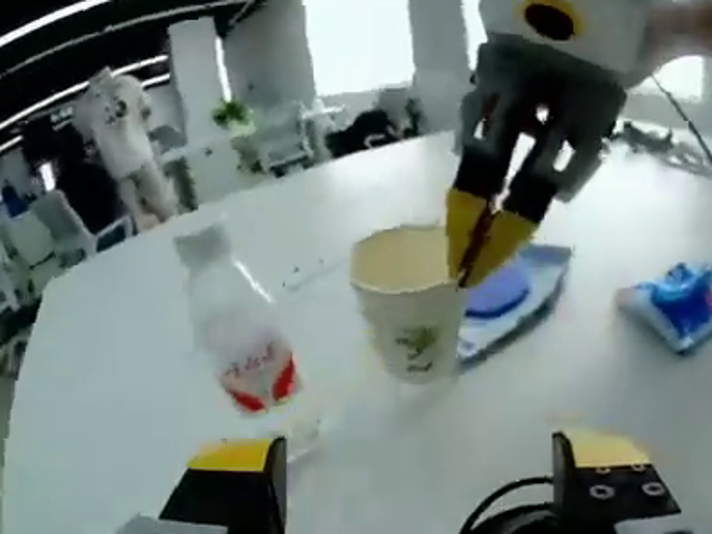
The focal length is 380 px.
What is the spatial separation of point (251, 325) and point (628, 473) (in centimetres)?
18.5

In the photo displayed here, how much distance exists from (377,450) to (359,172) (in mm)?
800

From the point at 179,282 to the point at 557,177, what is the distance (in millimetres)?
558

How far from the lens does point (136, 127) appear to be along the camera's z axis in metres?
2.095

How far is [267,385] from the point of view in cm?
21.4

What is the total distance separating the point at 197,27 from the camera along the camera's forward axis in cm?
453.8

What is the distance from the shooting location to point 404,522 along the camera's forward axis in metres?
0.197

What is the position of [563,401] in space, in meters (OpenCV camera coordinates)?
(0.156, 0.104, 0.250)

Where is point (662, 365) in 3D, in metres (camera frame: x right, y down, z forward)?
(0.262, 0.086, 0.245)

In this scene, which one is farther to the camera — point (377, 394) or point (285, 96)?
point (285, 96)

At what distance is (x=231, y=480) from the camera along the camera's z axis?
0.084 meters

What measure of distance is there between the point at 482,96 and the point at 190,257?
171mm

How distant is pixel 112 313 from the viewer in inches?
20.44

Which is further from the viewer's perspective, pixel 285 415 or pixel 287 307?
pixel 287 307

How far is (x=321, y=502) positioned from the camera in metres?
0.219

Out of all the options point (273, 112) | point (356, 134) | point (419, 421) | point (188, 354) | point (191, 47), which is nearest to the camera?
point (419, 421)

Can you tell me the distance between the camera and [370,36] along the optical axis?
10.976 ft

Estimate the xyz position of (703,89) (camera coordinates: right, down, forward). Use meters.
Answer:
(1.865, -1.027, 1.276)

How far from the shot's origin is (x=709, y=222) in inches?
17.44

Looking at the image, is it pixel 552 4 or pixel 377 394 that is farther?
pixel 377 394

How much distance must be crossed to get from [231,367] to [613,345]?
0.314m

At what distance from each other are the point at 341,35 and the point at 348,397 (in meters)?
4.279

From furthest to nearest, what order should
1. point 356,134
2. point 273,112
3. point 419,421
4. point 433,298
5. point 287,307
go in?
point 273,112
point 356,134
point 287,307
point 419,421
point 433,298
